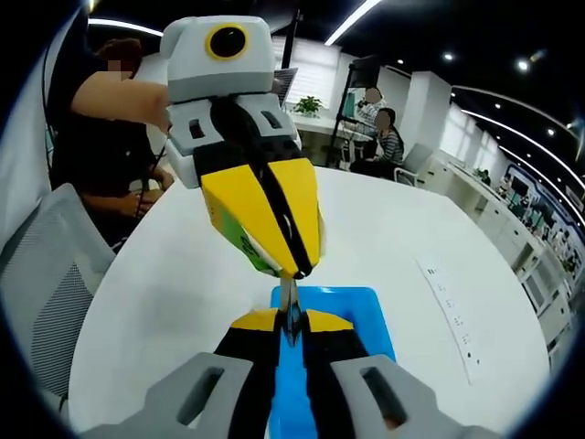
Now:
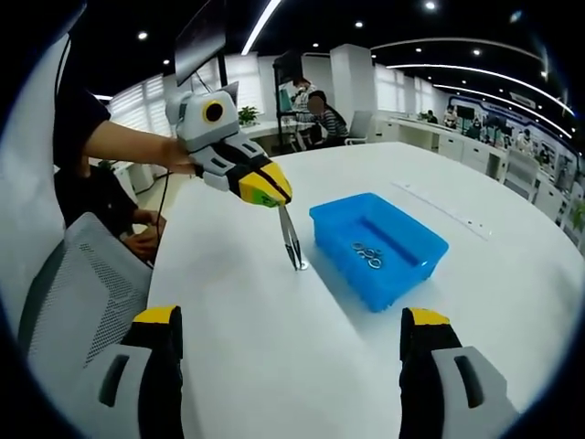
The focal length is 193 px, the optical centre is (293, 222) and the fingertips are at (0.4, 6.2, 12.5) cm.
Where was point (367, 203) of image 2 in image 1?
[361, 304]
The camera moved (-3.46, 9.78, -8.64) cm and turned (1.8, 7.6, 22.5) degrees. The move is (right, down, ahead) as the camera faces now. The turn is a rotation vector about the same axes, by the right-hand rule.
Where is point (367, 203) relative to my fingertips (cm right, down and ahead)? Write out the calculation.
Match in image 1: (361, 304)
Lens distortion: large, but it mostly cancels out here
Corrected for the turn = (361, 304) rotated by (-1.8, -7.6, -22.5) degrees = (361, 281)
Shift in y = 281 - 203 = 78 px
Pixels from centre = 281 - 222 = 59 px
Depth = (focal length × move down - pixels from centre × move ahead) / shift = (193 × 9.78 - 59 × (-8.64)) / 78 = (1887.54 - (-509.76)) / 78 = 2397.3 / 78 = 30.7 cm
Right of the camera ≈ 12.5 cm
Down from the camera ≈ -3.2 cm
Offset = (right, down, depth) - fingertips = (12.5, -3.2, 30.7) - (0.4, 6.2, 12.5) = (12.1, -9.4, 18.2) cm
Between the fingers? no
